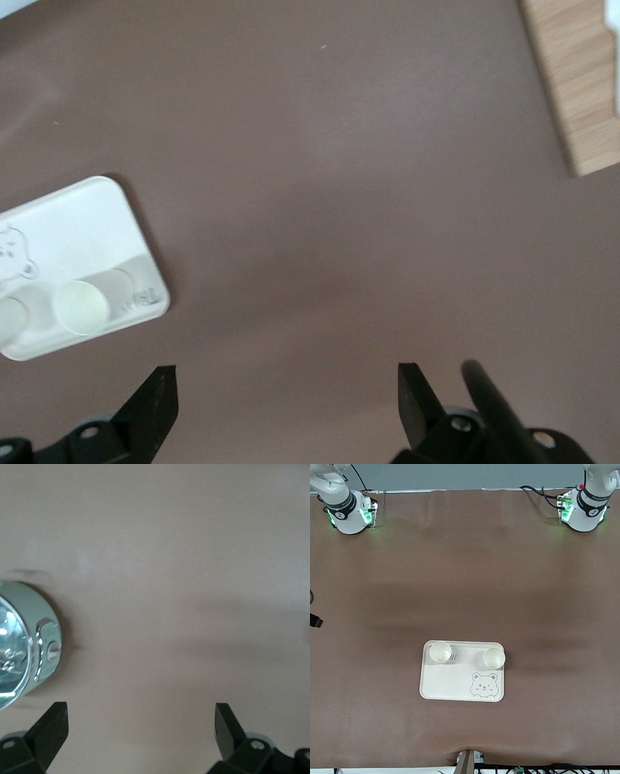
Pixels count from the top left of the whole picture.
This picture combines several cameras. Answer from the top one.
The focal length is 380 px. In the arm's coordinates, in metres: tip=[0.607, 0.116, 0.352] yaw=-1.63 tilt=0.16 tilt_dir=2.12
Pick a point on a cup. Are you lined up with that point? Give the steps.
Cup: at (82, 307)
Spot straight below the gripper: (335, 223)
Error right in the image ≈ -0.317 m
Error up in the image ≈ -0.093 m
Image right, in the arm's axes = (cos(yaw), sin(yaw)) = (cos(-1.63), sin(-1.63)) = (-0.059, -0.998)
Image up, in the arm's axes = (-sin(yaw), cos(yaw)) = (0.998, -0.059)
Move = error right × image right + error up × image up = -0.317 × (-0.059, -0.998) + (-0.093) × (0.998, -0.059) = (-0.074, 0.322) m
New position = tip + move = (0.607, 0.116) + (-0.074, 0.322) = (0.533, 0.438) m
Length of the move = √((-0.074)² + 0.322²) = 0.330 m
Lined up (within 0.02 m)? 0.330 ≥ 0.02, so no
